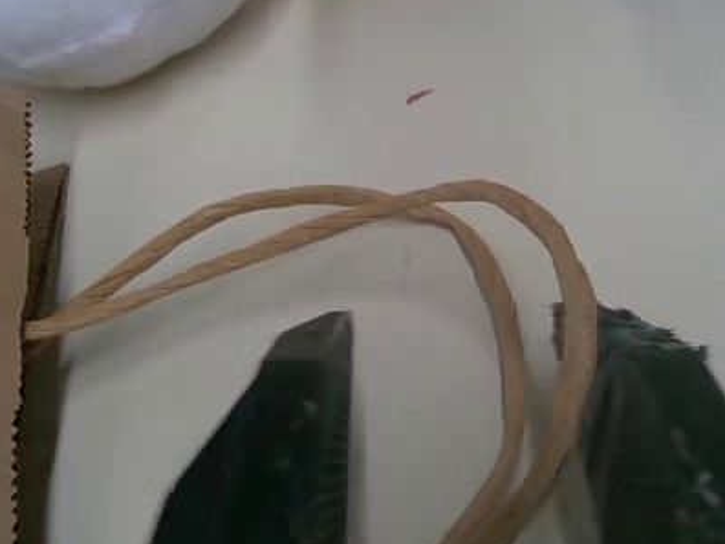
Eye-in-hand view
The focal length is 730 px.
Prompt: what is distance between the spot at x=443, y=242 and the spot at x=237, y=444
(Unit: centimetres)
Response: approx 6.1 centimetres

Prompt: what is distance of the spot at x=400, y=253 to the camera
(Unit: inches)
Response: I'd estimate 4.9 inches.

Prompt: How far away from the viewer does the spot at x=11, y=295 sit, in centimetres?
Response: Around 12.8 centimetres.

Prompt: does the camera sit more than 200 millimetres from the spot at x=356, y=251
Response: no

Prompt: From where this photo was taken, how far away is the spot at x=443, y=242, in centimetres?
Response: It's roughly 12.3 centimetres from the lens.

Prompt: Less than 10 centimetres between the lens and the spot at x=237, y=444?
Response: yes

